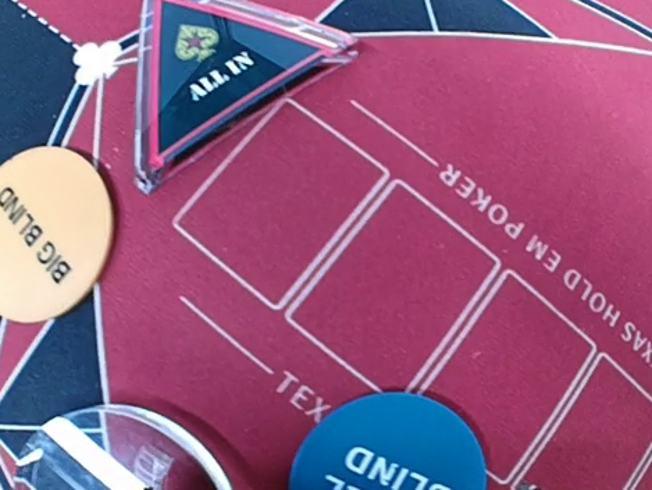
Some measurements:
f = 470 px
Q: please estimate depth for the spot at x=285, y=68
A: 5 inches
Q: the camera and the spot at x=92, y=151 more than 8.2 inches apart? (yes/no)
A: No
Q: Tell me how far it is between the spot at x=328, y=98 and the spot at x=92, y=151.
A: 3 inches
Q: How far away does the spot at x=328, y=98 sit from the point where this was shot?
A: 5 inches
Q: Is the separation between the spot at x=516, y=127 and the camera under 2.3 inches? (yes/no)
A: No
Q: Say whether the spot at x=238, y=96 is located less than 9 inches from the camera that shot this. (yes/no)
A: Yes
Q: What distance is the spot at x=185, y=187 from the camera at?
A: 5 inches
